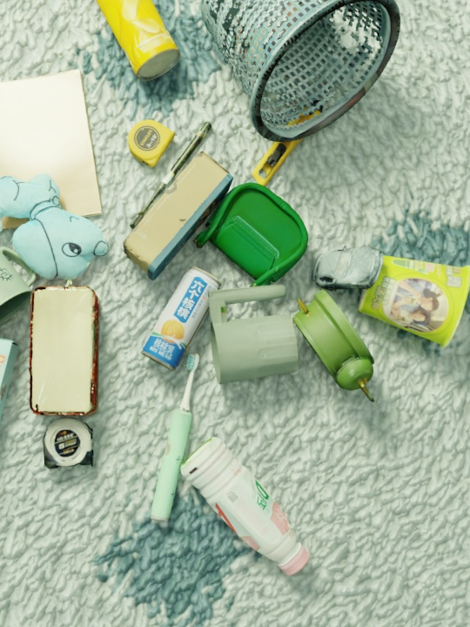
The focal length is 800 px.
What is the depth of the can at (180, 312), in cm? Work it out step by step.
Opposite edges: (206, 271), (157, 361)
Real size ≈ 13.7 cm
Apparent size = √((206 - 157)² + (361 - 271)²) = 102 px
Depth = focal length × real size / apparent size = 800 × 13.7 / 102 = 107.5 cm
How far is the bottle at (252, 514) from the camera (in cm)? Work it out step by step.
Opposite edges: (194, 451), (303, 567)
Real size ≈ 20.5 cm
Apparent size = √((303 - 194)² + (567 - 451)²) = 159 px
Depth = focal length × real size / apparent size = 800 × 20.5 / 159 = 103.1 cm
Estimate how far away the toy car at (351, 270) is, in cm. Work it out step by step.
Opposite edges: (313, 267), (382, 266)
Real size ≈ 8.9 cm
Apparent size = √((382 - 313)² + (267 - 266)²) = 69 px
Depth = focal length × real size / apparent size = 800 × 8.9 / 69 = 103.2 cm
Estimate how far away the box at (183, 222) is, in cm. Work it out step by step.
Opposite edges: (219, 164), (134, 263)
Real size ≈ 17.3 cm
Apparent size = √((219 - 134)² + (263 - 164)²) = 130 px
Depth = focal length × real size / apparent size = 800 × 17.3 / 130 = 106.5 cm
